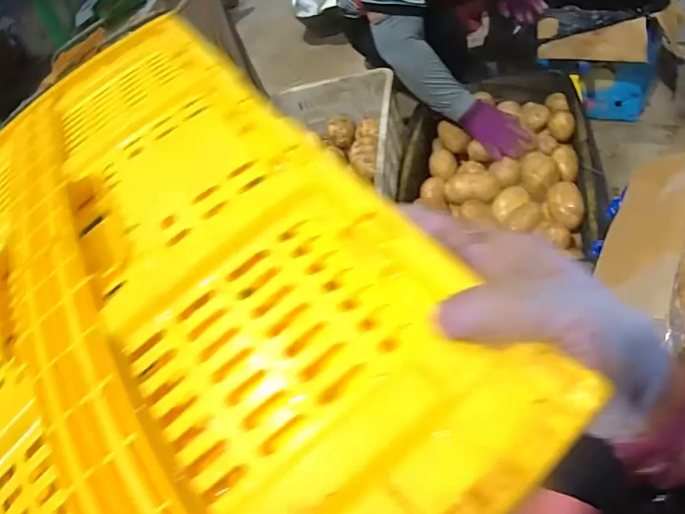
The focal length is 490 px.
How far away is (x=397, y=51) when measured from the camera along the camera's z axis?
1.004m

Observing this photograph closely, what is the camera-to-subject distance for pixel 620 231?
664 mm

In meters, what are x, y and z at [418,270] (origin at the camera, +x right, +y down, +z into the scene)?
(0.037, 0.007, 0.233)

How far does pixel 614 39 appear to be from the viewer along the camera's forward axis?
0.968 meters

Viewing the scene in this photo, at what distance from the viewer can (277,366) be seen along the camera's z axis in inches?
8.89

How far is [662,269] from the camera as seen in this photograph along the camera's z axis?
21.64 inches

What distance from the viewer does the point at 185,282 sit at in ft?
0.879

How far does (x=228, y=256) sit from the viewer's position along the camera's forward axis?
272 millimetres

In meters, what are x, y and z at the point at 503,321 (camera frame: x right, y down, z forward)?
(0.063, 0.026, 0.184)

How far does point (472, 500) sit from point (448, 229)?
0.132m

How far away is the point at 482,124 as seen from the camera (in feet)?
3.314

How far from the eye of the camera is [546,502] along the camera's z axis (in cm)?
40.5

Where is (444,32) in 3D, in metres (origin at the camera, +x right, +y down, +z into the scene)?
(0.217, -0.542, 1.069)
